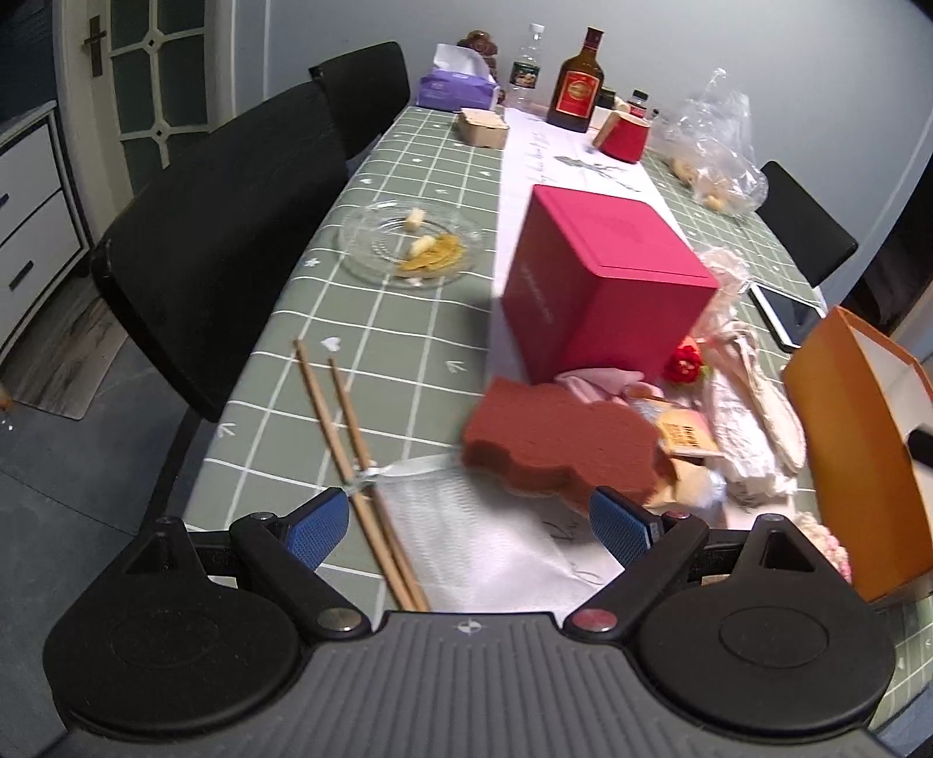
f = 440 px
> The tablet sits toward which compass direction, east or west, if this photo was taken with the camera level and looking north?
east
> Exchanging the brown sponge with the tablet, does the tablet travel toward the image's right or left side?
left
> Suppose I mirror this picture across its horizontal axis. Would the pink cloth at column 613, row 385 then appear on the left or right?
right
> To group a napkin with the pink cloth at column 613, row 385, which side of the photo, right or left, should it be placed on?
right
> Subtracting the camera distance of the brown sponge from that of the tablet, is the result positive or negative?
positive
